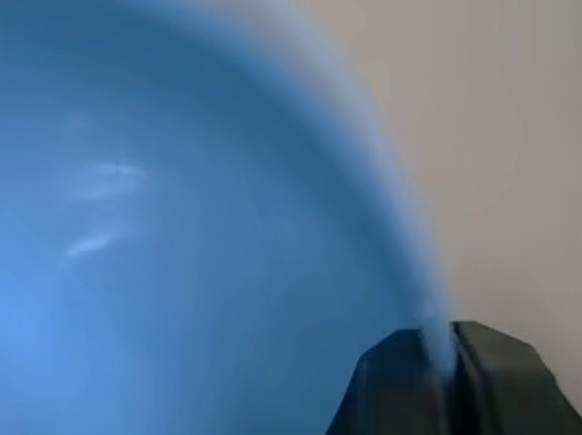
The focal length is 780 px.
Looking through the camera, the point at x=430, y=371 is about 3.0 inches away.
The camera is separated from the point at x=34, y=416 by 5.2 inches.
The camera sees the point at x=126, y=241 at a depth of 5.1 inches.
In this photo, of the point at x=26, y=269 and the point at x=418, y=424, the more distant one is the point at x=26, y=269.
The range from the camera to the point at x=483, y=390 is 2.8 inches.
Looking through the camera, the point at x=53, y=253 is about 5.2 inches away.
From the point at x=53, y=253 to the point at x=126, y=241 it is 0.5 inches.
